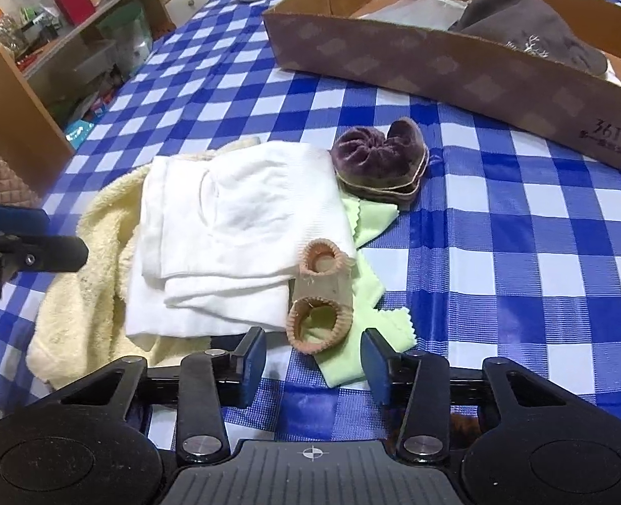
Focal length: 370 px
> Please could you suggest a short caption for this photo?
Gripper facing a pile of fabric items
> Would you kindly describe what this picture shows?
A black gripper is in front of a small pile of cloths, including white, cream and pale green ones, with a purple velvety item and an open cardboard box behind them.
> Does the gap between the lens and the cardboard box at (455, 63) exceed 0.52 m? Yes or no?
no
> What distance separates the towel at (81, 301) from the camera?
approximately 0.212 m
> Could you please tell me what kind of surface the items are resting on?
A table with a checked tablecloth
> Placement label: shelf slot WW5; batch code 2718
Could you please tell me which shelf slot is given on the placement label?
The shelf slot on the label is WW5.
